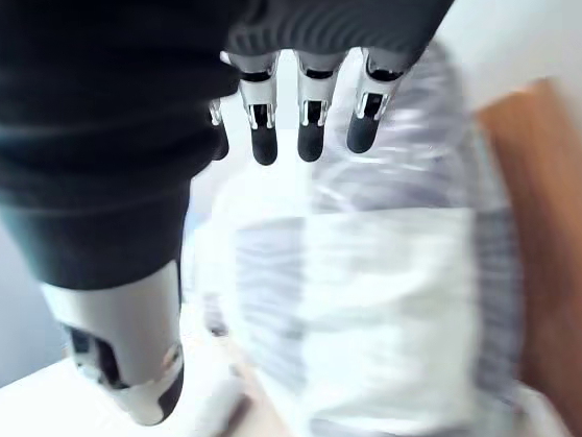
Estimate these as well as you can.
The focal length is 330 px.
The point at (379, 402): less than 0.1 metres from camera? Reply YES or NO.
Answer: NO
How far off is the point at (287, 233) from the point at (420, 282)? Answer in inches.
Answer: 6.6
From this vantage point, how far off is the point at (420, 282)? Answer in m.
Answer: 0.328
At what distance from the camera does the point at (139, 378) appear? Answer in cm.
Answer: 8.5
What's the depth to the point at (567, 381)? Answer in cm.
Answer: 39.5
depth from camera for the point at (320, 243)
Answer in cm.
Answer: 38.3
